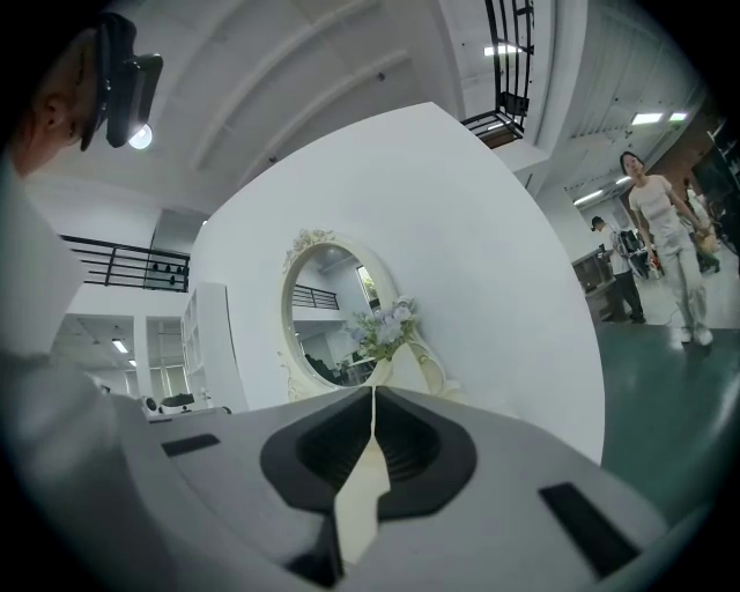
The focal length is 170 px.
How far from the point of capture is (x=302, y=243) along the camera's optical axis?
2.250 feet

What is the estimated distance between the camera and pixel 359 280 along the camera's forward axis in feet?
2.054

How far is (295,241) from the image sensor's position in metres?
0.697

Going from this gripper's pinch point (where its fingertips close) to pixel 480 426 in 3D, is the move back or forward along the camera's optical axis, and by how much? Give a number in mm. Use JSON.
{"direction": "back", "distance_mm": 51}

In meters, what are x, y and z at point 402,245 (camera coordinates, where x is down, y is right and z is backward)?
(-0.171, 0.098, -0.549)

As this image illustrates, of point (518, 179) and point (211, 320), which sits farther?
point (211, 320)

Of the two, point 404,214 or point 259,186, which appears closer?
point 404,214

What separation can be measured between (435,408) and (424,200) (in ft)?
2.020

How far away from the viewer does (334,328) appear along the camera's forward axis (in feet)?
2.154

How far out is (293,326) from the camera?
0.738 m

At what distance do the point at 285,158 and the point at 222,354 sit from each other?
4.971 feet

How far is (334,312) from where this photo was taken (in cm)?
66.4

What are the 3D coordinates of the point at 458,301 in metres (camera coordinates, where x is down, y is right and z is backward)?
(0.008, 0.245, -0.471)

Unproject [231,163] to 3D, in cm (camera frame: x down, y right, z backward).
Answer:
(-337.7, -353.1, -299.2)

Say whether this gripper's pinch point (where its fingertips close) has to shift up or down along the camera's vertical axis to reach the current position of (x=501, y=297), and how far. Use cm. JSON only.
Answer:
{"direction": "up", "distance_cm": 5.5}

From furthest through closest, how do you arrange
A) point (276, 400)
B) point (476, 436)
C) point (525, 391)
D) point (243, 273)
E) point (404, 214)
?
point (243, 273)
point (276, 400)
point (404, 214)
point (525, 391)
point (476, 436)

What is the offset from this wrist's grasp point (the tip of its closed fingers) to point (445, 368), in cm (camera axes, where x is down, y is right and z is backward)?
(15.2, 22.0, -36.3)

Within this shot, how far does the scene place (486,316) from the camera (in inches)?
17.21

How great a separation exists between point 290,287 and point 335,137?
2.895ft

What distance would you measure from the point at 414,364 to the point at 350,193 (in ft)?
2.205

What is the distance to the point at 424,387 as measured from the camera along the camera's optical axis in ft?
1.235

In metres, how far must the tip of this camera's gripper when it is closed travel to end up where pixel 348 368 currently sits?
0.552

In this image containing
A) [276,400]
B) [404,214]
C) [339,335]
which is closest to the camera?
[404,214]

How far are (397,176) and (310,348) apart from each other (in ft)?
2.531

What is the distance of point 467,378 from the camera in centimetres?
44.3

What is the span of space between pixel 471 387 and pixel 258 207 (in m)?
1.547

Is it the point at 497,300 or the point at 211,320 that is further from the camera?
the point at 211,320
